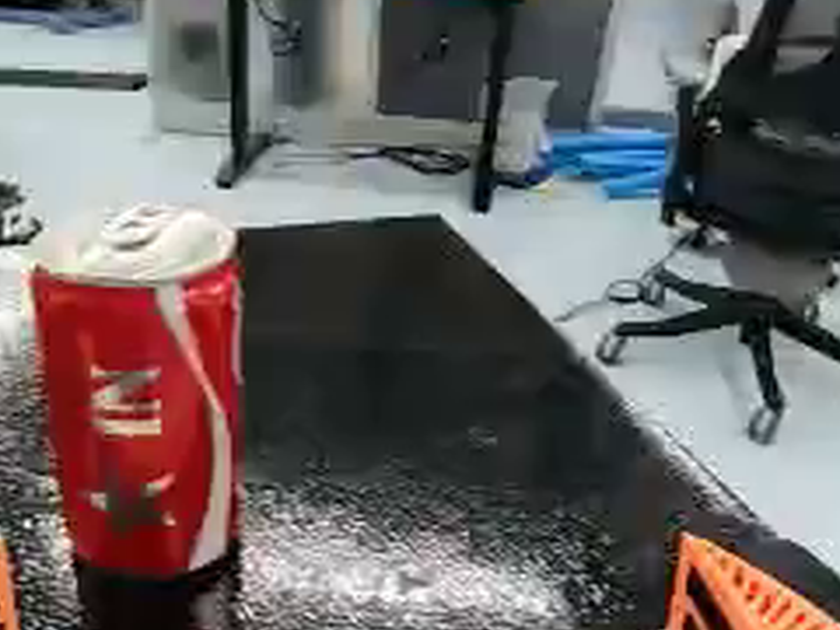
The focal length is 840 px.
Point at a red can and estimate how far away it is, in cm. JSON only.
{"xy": [134, 288], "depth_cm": 21.3}
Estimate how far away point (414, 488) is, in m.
0.315
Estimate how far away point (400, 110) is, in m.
3.143
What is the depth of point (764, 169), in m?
1.683
